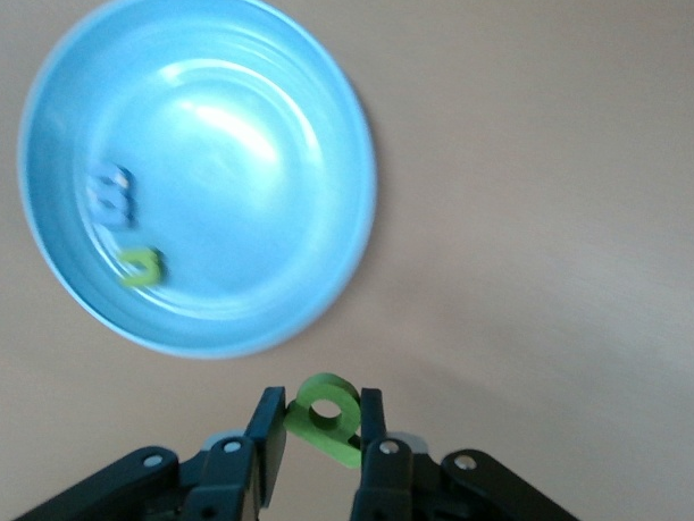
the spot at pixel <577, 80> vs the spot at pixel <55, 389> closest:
The spot at pixel <577, 80>.
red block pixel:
Red block not found.
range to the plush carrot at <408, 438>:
Not in frame.
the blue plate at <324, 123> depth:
24.6 centimetres.
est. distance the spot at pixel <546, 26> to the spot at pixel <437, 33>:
5.9 centimetres.
